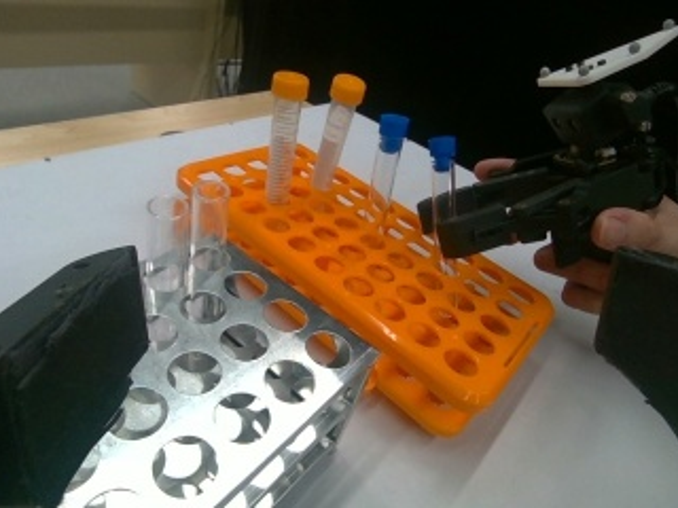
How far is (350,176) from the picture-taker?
367mm

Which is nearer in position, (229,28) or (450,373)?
(450,373)

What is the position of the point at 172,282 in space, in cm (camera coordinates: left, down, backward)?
(6.9, 1.2, -18.8)

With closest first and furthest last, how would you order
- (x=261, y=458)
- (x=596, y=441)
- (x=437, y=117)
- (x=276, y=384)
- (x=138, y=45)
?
(x=261, y=458) → (x=276, y=384) → (x=596, y=441) → (x=437, y=117) → (x=138, y=45)

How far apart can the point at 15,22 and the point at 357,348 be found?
1599mm

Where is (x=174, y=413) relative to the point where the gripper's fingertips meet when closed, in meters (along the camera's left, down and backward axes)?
(0.057, 0.049, -0.031)

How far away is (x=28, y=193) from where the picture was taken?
0.33 metres

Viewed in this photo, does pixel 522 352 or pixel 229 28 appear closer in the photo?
pixel 522 352

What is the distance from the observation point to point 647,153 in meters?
0.27

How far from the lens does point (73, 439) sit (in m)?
0.07

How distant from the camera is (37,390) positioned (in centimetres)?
5.8

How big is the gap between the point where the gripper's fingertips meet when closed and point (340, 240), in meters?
0.18

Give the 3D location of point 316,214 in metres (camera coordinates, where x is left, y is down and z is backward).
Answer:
(0.015, -0.026, -0.309)

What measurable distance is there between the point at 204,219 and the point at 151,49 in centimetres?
171.8

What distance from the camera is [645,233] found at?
25.1 cm

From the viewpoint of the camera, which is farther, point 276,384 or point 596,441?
point 596,441

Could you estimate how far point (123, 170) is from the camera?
1.256 feet

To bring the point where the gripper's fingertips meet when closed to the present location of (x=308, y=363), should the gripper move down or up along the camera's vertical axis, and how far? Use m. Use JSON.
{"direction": "down", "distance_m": 0.039}

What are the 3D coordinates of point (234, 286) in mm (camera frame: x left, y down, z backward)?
(48, 15, -209)

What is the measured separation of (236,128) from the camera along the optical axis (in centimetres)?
50.5

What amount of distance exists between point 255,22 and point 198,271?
1.38 m

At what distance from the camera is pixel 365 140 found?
0.56 meters

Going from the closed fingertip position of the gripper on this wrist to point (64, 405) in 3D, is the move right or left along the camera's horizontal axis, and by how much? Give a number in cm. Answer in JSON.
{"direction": "left", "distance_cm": 4.5}

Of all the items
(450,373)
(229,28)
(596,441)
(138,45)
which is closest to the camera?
(450,373)

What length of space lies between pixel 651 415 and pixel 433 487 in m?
0.18

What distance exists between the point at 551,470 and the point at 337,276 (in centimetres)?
15.8

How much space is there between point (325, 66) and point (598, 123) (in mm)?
1270
